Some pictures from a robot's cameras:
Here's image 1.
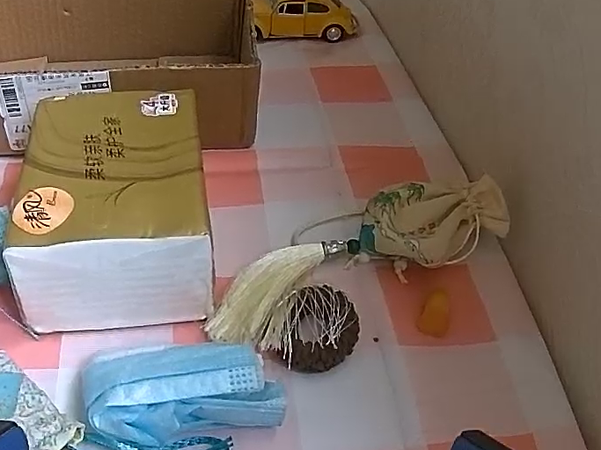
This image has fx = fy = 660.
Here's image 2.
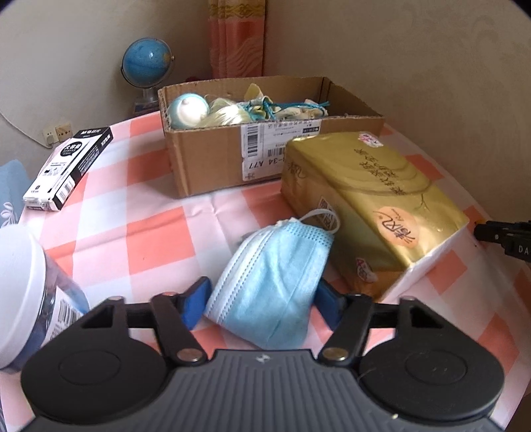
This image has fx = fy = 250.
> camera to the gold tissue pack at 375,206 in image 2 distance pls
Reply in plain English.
Roughly 14 cm from the viewpoint.
